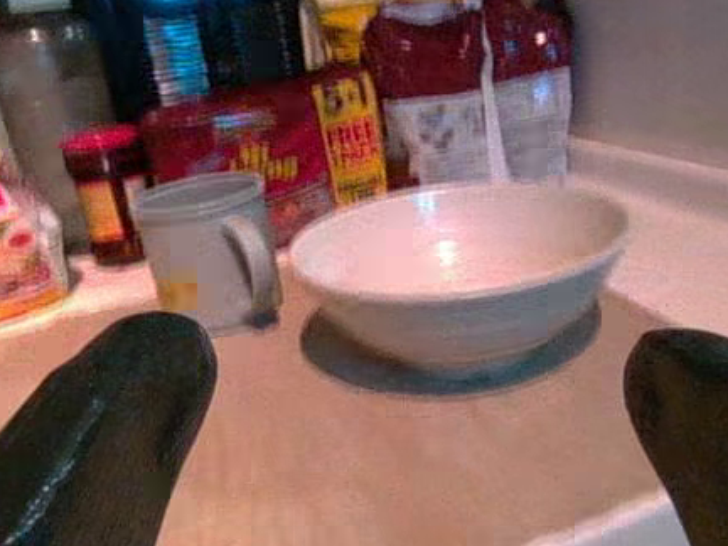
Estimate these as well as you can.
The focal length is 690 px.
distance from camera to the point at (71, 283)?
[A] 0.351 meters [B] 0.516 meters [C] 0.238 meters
B
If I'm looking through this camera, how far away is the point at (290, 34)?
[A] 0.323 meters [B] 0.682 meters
B
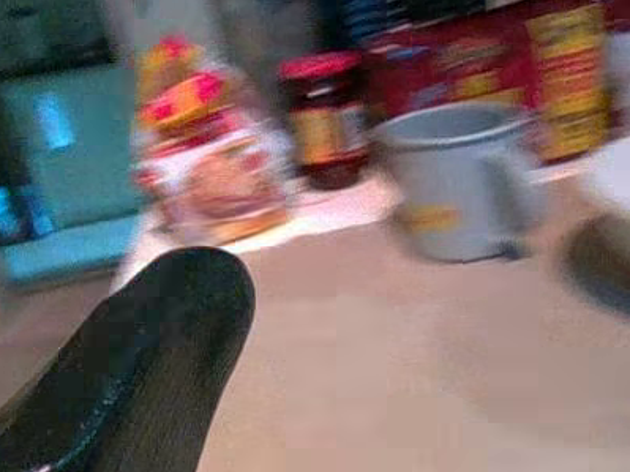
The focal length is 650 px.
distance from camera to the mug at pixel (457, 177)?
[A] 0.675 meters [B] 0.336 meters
B
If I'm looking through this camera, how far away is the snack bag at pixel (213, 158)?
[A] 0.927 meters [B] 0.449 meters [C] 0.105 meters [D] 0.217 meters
B
